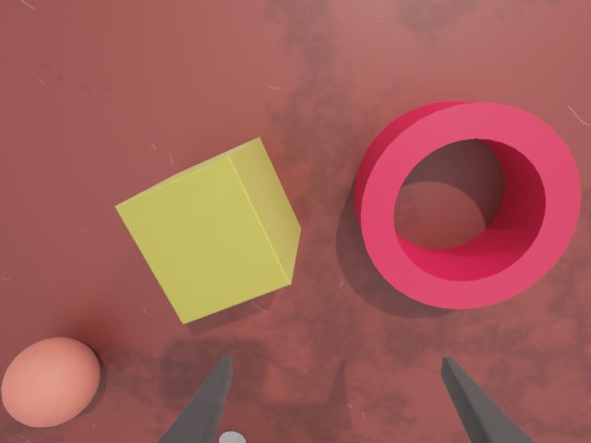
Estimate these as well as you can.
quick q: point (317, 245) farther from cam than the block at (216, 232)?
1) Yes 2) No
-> 1
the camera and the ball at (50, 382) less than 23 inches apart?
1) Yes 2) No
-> 1
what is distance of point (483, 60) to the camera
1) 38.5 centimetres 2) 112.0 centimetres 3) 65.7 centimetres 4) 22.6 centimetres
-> 4
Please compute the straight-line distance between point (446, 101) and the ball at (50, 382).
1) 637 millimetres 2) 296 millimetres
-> 2
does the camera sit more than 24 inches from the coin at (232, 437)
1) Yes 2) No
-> 2
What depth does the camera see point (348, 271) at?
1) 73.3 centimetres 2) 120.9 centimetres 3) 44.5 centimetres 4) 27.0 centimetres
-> 4
